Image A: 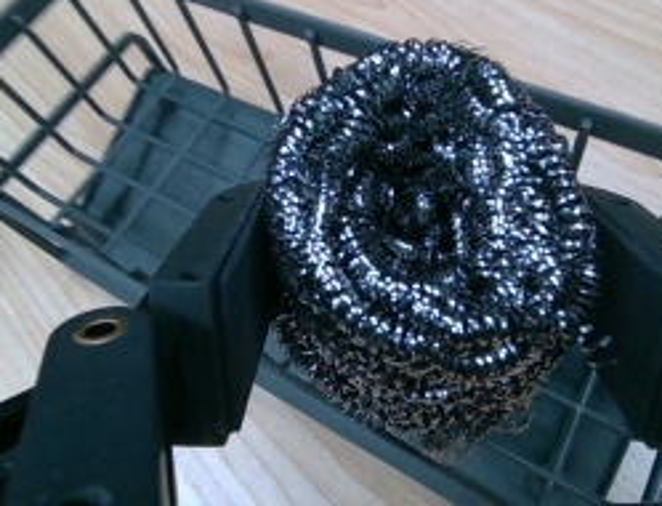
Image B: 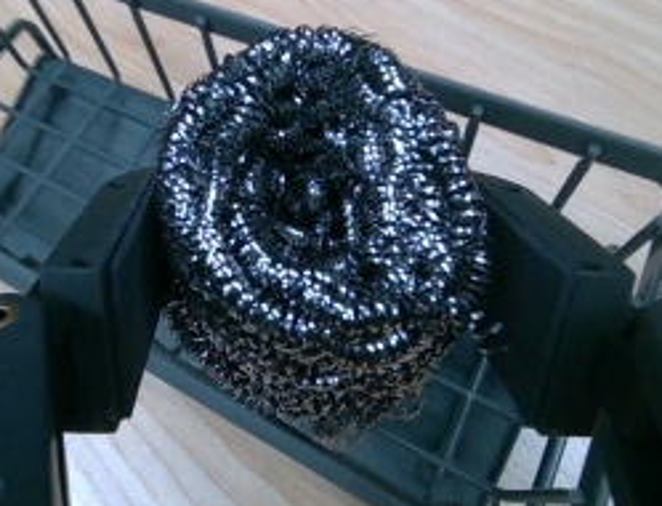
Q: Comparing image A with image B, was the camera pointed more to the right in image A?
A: no
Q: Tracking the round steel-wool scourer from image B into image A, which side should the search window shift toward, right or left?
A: right
